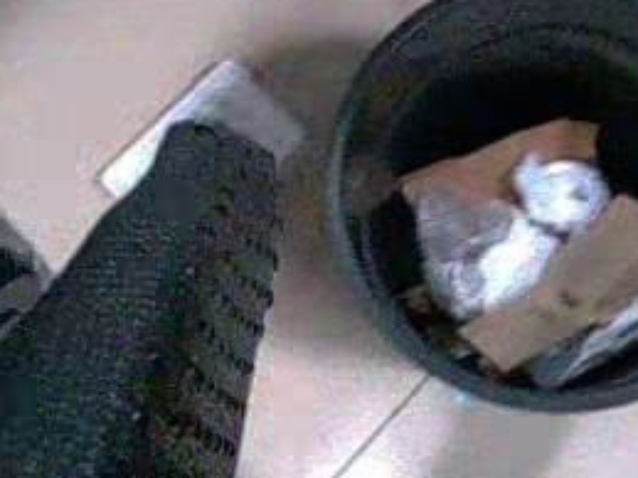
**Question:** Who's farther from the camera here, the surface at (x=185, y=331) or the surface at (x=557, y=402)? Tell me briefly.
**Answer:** The surface at (x=557, y=402), I'd say.

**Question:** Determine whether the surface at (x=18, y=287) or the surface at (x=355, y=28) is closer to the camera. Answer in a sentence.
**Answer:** The surface at (x=18, y=287) is the nearer one.

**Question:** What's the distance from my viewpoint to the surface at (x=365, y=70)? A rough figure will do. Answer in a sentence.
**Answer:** That's 0.56 m.

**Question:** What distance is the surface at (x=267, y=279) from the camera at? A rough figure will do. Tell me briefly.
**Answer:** 0.11 m from the camera.

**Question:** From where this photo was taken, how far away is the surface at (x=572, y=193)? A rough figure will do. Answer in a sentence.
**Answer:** The depth is 0.67 m.

